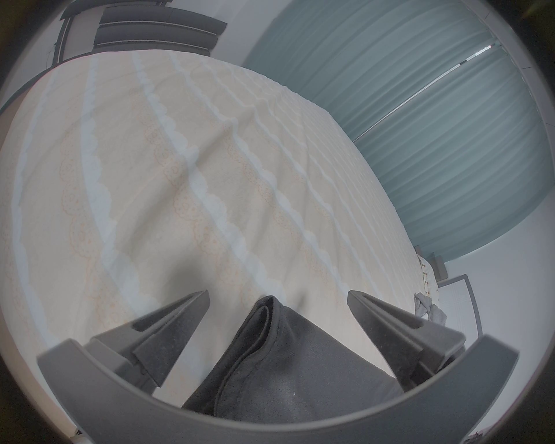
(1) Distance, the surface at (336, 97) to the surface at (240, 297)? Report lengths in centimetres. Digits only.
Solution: 175.9
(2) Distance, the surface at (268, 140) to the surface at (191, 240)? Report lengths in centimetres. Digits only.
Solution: 18.3
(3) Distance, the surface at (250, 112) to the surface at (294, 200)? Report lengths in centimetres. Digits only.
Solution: 17.2
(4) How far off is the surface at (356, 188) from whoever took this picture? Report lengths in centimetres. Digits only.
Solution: 38.7
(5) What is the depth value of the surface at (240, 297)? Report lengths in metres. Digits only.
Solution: 0.098
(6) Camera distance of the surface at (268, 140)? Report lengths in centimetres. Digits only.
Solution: 20.8
